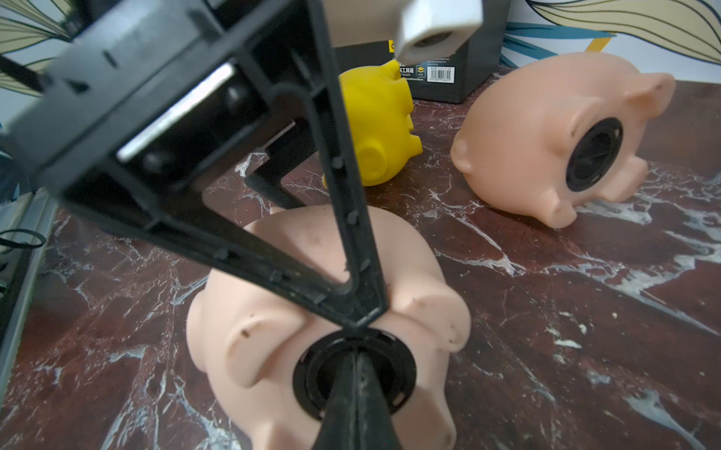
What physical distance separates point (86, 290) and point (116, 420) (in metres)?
0.156

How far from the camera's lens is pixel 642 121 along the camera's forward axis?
0.157m

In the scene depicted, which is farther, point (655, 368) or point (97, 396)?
point (97, 396)

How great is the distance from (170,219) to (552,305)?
0.670 ft

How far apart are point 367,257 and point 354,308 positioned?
1.6 centimetres

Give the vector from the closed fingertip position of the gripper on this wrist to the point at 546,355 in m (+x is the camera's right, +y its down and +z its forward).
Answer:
(0.109, 0.021, 0.049)

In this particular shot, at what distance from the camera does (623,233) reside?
7.32 inches

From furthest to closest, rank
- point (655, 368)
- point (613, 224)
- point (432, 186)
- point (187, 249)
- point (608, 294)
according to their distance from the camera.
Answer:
point (432, 186) > point (613, 224) > point (608, 294) > point (655, 368) > point (187, 249)

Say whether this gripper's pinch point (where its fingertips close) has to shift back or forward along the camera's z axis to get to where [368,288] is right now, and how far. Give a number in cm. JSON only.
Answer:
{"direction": "back", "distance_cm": 1.9}

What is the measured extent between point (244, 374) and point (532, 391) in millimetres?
147

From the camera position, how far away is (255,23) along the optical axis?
4.6 centimetres

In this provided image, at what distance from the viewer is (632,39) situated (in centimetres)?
34.8

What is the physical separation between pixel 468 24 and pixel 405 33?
2.4cm

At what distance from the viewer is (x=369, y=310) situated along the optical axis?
0.078m

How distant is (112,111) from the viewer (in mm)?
47

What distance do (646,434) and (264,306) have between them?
0.589 feet

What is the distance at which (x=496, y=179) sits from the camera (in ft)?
0.585

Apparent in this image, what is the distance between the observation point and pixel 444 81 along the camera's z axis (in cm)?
36.6

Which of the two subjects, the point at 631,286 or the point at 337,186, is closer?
the point at 337,186

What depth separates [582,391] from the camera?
130 mm

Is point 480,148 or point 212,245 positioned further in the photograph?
point 480,148

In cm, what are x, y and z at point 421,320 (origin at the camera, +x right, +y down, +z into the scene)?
(2.1, 2.9, 7.9)

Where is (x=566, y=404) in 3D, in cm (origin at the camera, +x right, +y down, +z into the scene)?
(10.8, 8.6, 12.8)

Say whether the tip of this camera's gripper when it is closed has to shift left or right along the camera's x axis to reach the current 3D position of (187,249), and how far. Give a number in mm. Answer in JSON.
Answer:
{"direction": "left", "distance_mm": 40}

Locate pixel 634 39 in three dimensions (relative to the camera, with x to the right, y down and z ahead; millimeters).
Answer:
(386, -233, 347)

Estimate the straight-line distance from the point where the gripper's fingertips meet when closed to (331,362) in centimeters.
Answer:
1.3

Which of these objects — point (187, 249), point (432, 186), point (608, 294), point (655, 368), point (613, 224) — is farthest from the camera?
point (432, 186)
